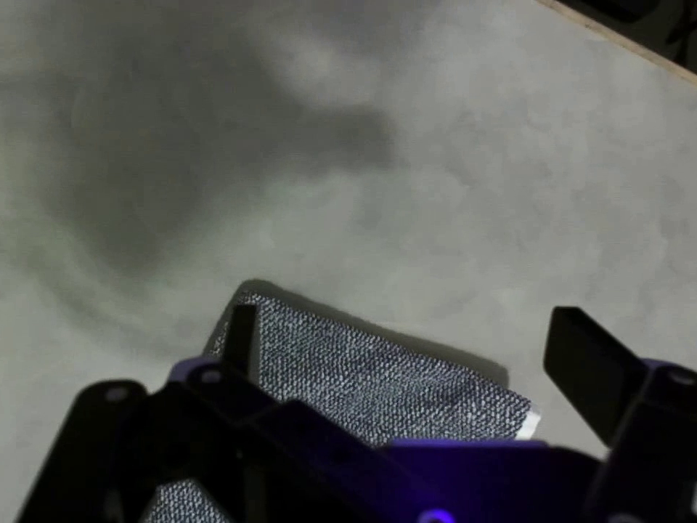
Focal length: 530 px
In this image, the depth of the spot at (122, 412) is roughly 10 cm.
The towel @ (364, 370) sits 34 cm from the camera.
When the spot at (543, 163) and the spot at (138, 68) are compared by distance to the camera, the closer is the spot at (138, 68).
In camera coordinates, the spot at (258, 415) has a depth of 9 cm.
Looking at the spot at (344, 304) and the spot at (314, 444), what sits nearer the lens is the spot at (314, 444).
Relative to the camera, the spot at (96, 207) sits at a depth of 33 cm.
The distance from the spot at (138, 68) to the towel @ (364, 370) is 24 cm.
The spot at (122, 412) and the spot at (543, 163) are 37 cm apart.
